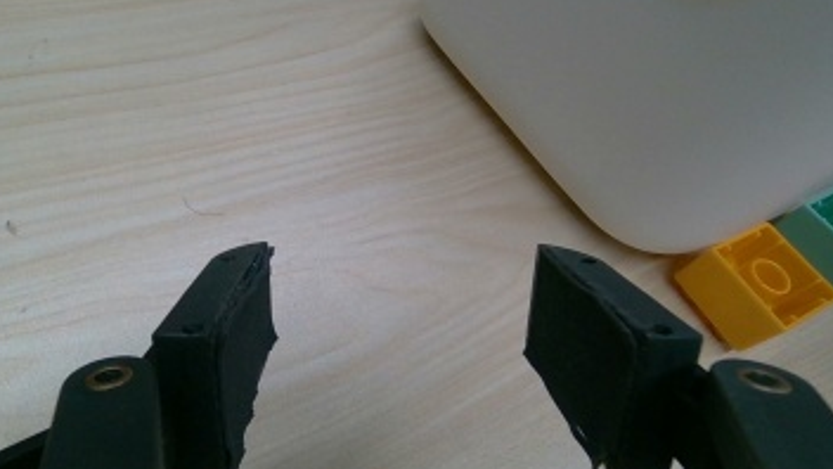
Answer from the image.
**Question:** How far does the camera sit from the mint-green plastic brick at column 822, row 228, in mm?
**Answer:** 182 mm

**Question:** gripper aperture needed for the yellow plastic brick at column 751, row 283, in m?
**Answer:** 0.036 m

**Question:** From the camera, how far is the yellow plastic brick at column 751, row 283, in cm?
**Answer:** 16.4 cm

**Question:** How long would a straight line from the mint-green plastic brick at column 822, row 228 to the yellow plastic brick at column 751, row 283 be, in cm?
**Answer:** 4.7 cm

